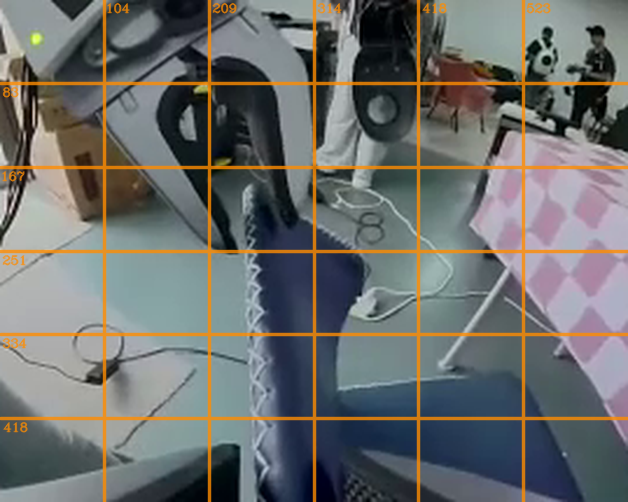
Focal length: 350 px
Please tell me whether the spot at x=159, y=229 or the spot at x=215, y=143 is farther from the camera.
spot at x=215, y=143
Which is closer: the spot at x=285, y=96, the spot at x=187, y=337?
spot at x=285, y=96
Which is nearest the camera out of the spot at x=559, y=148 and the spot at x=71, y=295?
spot at x=559, y=148
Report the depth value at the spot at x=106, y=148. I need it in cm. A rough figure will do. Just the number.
150
